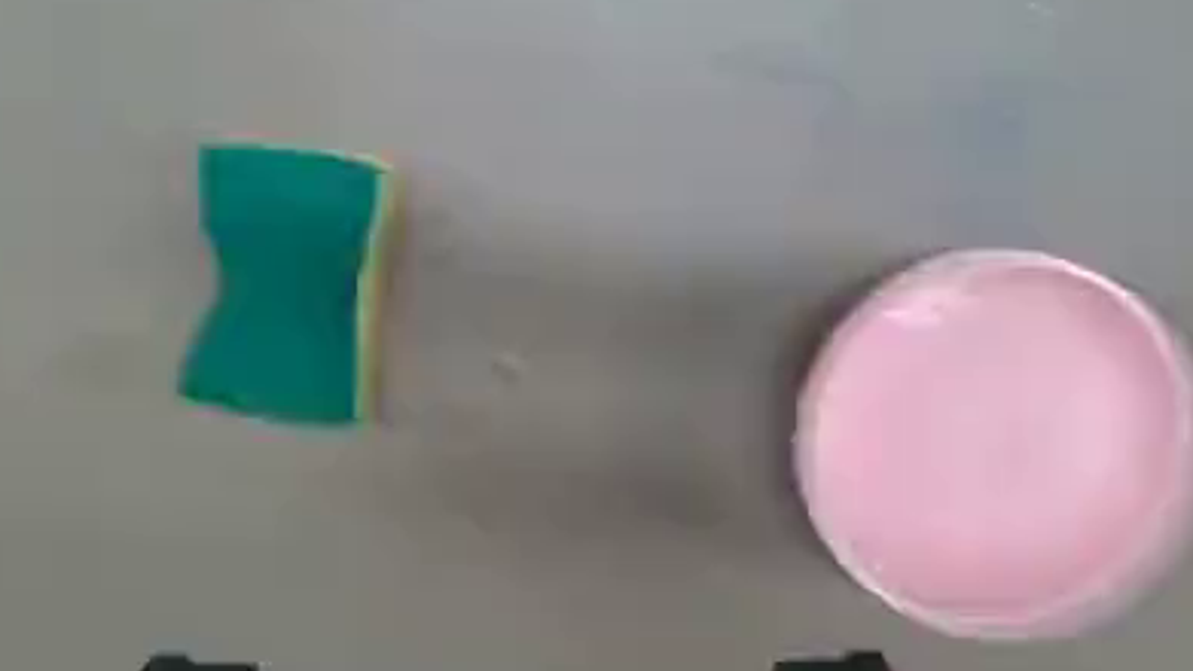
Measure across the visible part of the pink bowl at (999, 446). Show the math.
True size ≈ 13.7 cm
Opposite edges: (1002, 251), (1002, 635)
Apparent size = 635 - 251 = 384 px
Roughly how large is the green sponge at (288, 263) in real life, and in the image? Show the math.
True size ≈ 10.6 cm
Opposite edges: (275, 417), (299, 150)
Apparent size = √((299 - 275)² + (417 - 150)²) = 268 px
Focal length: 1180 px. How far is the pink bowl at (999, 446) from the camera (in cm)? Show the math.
Depth = focal length · true size / apparent size = 1180 · 13.7 / 384 = 42.1 cm
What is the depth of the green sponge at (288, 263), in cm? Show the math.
Depth = focal length · true size / apparent size = 1180 · 10.6 / 268 = 46.7 cm
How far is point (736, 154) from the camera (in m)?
0.446
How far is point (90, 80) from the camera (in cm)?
45.5
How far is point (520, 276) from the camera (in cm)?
45.7
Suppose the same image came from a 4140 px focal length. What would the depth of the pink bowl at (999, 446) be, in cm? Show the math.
Depth = focal length · true size / apparent size = 4140 · 13.7 / 384 = 147.7 cm
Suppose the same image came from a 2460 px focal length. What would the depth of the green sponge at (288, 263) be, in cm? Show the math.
Depth = focal length · true size / apparent size = 2460 · 10.6 / 268 = 97.3 cm
